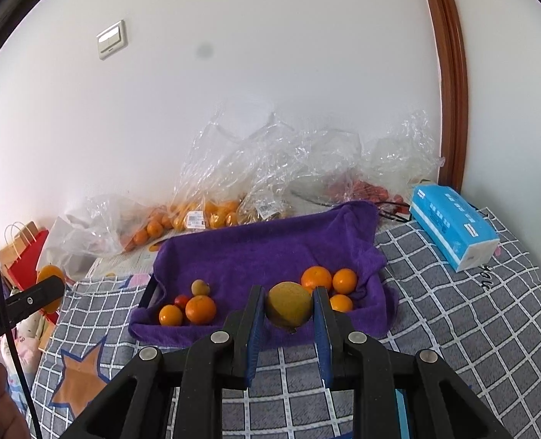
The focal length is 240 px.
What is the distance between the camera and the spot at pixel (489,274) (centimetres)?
23 centimetres
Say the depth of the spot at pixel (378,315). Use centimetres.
22 centimetres
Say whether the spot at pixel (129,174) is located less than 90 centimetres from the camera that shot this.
yep
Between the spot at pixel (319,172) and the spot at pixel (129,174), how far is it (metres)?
0.48 metres
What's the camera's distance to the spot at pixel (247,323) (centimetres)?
8 centimetres
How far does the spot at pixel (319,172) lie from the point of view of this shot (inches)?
15 inches
